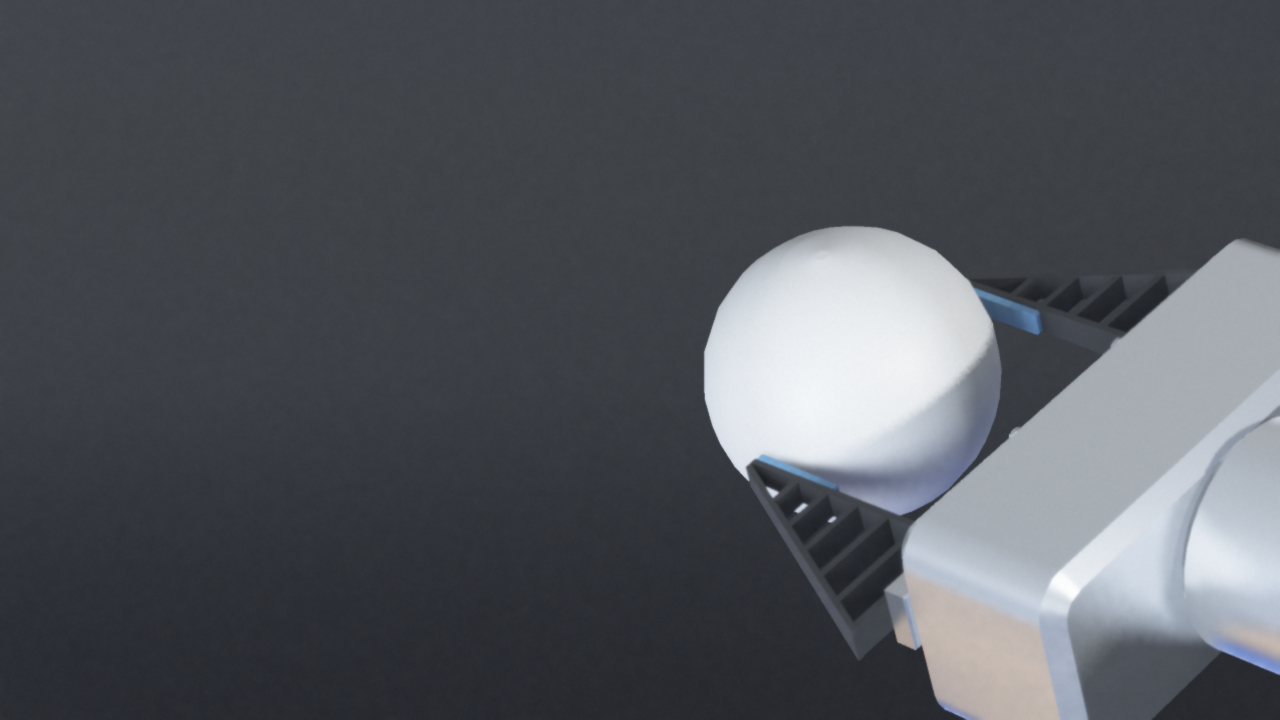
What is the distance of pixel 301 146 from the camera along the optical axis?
127.8 cm

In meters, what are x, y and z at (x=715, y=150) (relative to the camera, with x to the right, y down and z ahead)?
(0.024, -0.068, 1.279)

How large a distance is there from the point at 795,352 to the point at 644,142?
1.386 ft

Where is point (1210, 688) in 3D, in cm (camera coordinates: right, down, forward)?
(24.3, 14.0, 168.5)

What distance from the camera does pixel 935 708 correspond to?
1.706 metres

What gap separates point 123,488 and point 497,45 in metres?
0.357

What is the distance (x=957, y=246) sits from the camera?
133.6 centimetres

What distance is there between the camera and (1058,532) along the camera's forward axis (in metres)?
0.787

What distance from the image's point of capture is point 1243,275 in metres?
0.841

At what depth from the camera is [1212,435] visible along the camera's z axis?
80.1 centimetres

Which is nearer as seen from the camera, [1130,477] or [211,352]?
[1130,477]

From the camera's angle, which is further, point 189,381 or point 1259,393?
point 189,381

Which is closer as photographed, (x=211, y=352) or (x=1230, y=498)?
(x=1230, y=498)

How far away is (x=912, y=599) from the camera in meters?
0.806

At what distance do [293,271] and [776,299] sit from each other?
0.510m

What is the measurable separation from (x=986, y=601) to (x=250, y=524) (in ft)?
2.569

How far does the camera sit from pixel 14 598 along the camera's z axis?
1603mm
